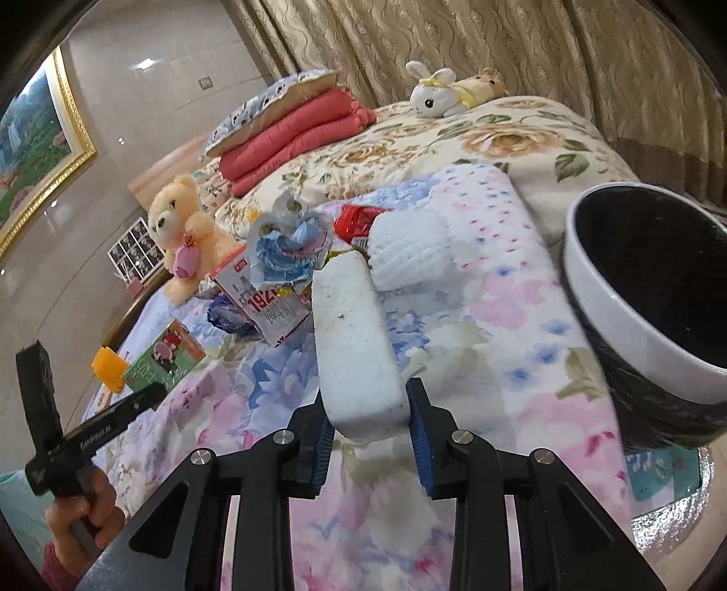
[request] Tell me the distance from the camera to the white foam block seen at <357, 346>. Use a full sentence.
[reply] Along the camera's viewing axis, the white foam block seen at <357, 346> is 4.0 in out.
[request] Give your best guess for how wide the white foam block seen at <357, 346> is. Use a full sentence.
[reply] The width of the white foam block seen at <357, 346> is 1.1 in.
